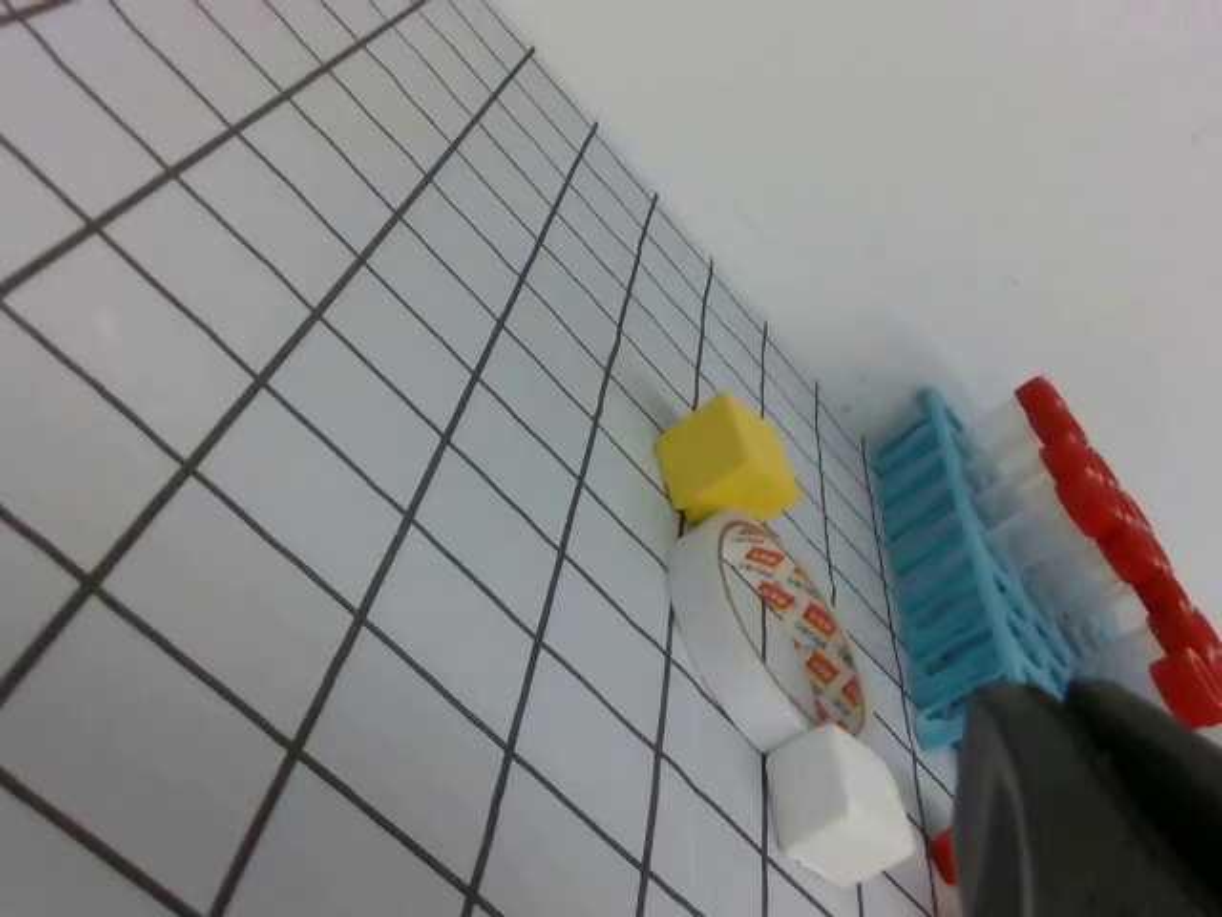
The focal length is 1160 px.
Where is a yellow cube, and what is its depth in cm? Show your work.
Location: (722, 459)
Edges: (668, 494), (777, 439)
Size in the image = √((777 - 668)² + (494 - 439)²) = 122 px
True size ≈ 4.7 cm
Depth = focal length · true size / size in the image = 1160 · 4.7 / 122 = 44.7 cm
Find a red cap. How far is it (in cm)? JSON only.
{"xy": [1186, 682], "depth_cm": 45.6}
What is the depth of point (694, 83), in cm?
61.3
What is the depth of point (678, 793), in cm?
31.7
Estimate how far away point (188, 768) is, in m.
0.20
